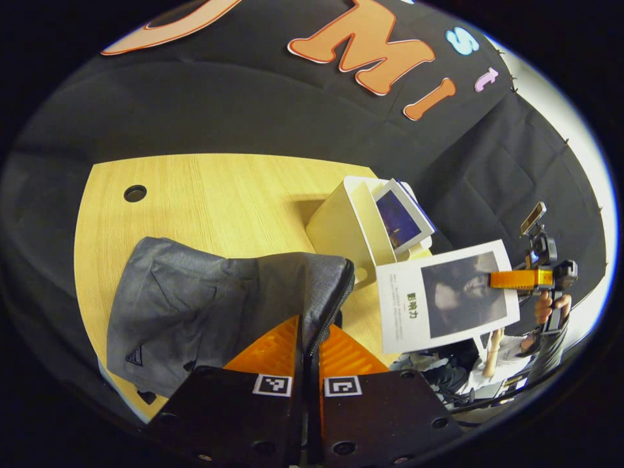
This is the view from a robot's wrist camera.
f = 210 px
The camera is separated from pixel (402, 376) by 0.061 m.
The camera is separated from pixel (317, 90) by 0.422 m.
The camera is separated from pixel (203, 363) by 0.234 m.
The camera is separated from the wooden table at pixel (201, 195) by 0.448 m.
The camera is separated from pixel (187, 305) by 0.282 m.
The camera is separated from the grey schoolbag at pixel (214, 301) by 0.311 m.
